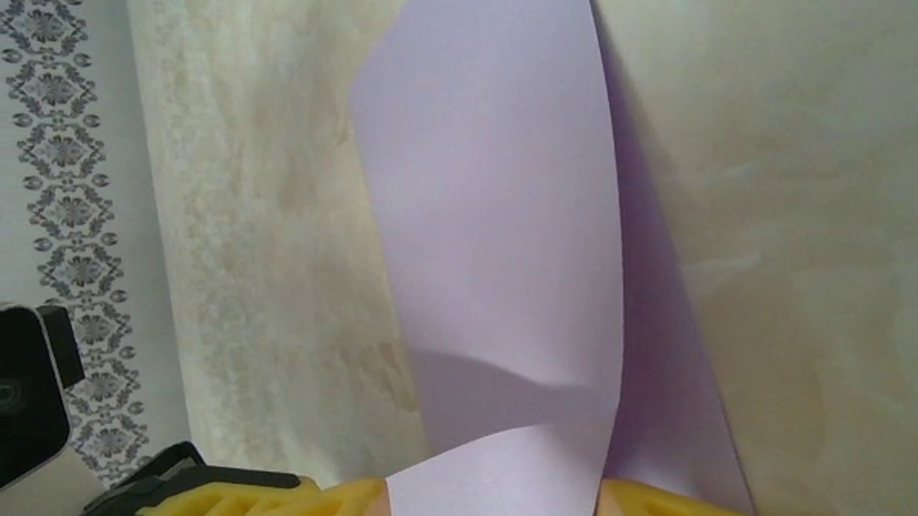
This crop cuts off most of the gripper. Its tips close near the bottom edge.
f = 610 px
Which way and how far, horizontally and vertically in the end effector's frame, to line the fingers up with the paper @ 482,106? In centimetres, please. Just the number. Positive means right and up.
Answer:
-0.2, 5.0
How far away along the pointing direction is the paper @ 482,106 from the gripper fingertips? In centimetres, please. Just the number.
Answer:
6.4
